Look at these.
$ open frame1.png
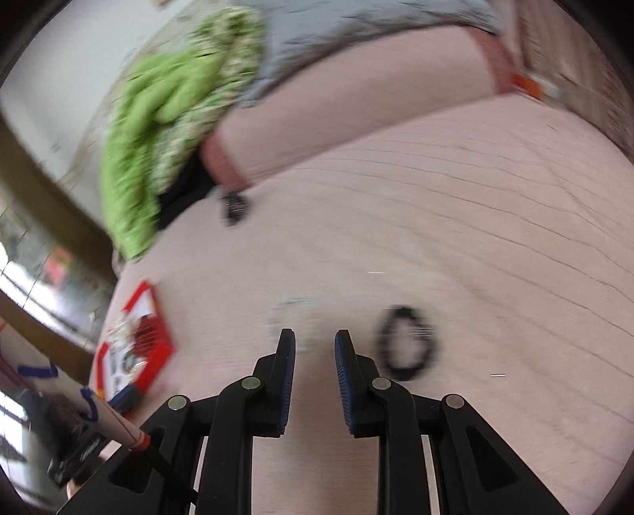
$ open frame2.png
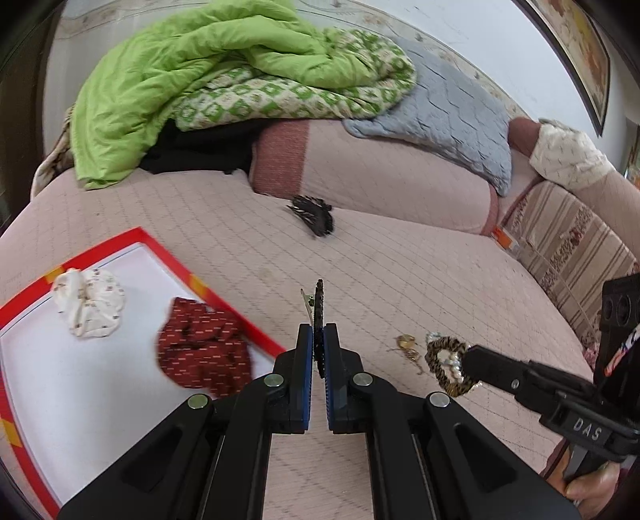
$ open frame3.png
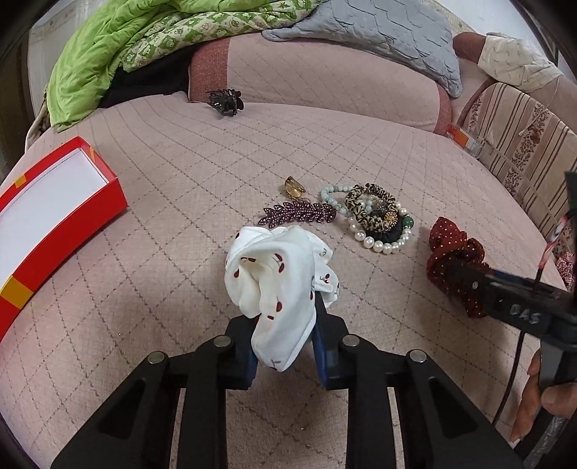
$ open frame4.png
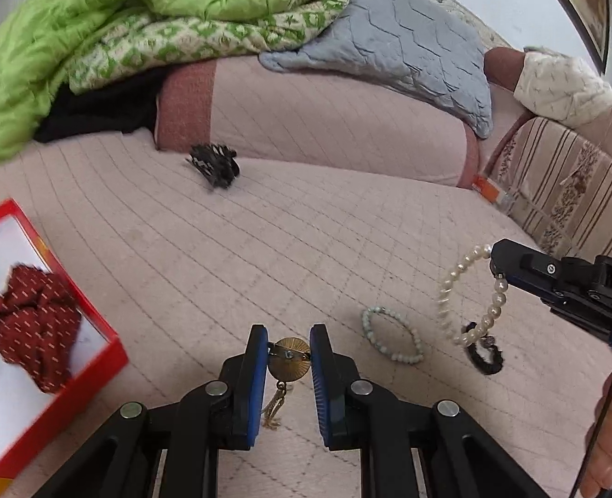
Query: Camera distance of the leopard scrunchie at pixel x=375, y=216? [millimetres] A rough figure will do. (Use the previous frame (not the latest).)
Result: about 177mm
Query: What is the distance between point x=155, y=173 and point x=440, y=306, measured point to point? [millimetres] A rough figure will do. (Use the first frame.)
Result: about 746mm
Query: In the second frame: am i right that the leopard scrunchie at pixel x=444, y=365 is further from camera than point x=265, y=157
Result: no
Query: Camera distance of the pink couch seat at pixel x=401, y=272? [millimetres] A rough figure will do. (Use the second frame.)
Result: about 385mm
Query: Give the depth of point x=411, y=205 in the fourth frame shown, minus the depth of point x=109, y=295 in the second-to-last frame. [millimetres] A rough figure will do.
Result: 358mm
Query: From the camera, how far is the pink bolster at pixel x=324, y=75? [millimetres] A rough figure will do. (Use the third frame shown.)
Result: about 416mm
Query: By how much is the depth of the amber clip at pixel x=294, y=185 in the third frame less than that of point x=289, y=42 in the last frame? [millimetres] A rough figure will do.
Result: 215mm
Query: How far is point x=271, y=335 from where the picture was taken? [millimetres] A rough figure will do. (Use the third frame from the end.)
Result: about 234mm
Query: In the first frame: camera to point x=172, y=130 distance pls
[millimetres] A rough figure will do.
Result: about 491mm
